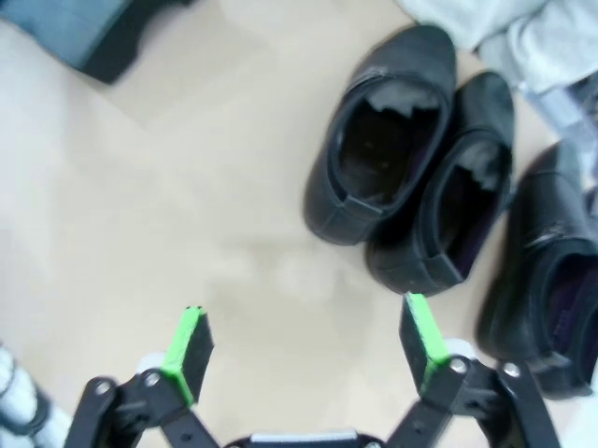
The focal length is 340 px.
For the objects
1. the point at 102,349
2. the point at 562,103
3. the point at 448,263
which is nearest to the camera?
the point at 448,263

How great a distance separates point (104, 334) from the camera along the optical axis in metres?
0.27

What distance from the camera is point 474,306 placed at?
30.4 cm

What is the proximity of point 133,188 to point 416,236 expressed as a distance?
241 mm

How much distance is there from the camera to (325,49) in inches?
12.25

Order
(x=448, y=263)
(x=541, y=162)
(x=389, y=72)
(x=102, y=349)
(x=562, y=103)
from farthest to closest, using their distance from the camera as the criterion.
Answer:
(x=562, y=103), (x=541, y=162), (x=102, y=349), (x=389, y=72), (x=448, y=263)

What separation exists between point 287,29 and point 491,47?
0.890 ft

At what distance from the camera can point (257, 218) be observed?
290mm

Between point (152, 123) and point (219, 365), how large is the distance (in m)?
0.23

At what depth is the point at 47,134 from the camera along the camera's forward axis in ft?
0.90

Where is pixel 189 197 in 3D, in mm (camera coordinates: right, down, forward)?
(-96, -33, 285)

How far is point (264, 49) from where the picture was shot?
30.4cm

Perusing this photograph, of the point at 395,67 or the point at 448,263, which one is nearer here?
the point at 448,263

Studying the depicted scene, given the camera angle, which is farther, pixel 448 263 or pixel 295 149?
pixel 295 149

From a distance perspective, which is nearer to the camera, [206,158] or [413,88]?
[413,88]

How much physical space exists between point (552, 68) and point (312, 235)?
37.4cm

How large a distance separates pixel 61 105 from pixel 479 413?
41.0cm

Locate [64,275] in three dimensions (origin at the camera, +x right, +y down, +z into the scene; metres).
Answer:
(-0.223, 0.039, 0.266)

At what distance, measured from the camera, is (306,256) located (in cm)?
29.2

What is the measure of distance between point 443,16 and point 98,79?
379 millimetres

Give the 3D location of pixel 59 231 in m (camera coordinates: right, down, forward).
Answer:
(-0.231, -0.004, 0.269)

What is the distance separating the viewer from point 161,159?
0.28 meters

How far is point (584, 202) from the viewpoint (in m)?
0.31
